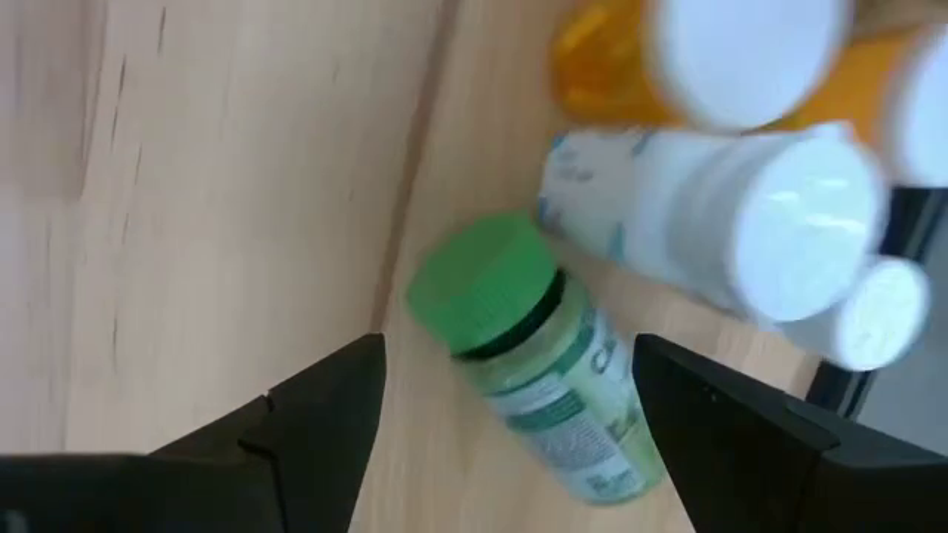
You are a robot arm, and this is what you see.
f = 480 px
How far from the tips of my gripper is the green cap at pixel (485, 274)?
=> 0.03m.
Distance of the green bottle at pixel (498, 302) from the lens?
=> 0.13m.
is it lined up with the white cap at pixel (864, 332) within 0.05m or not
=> No.
